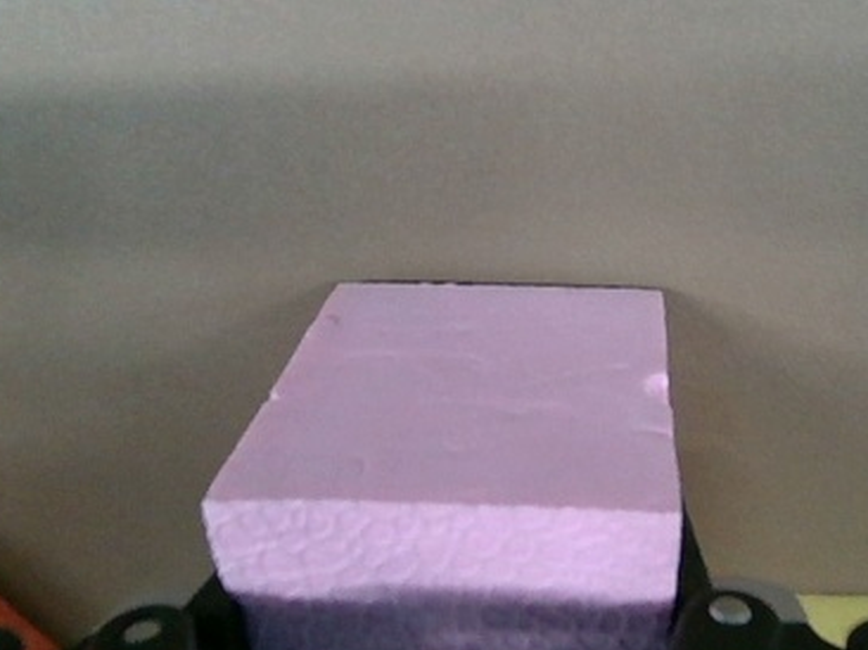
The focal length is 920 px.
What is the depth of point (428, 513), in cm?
11.0
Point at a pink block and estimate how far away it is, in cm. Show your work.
Location: (442, 513)
Opposite edges: (207, 519), (679, 519)
Size in pixels = 679 - 207 = 472 px
True size ~ 5.8 cm
Distance = focal length * true size / size in pixels = 920 * 5.8 / 472 = 11.3 cm
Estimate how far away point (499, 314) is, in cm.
15.9
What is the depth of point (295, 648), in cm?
11.8
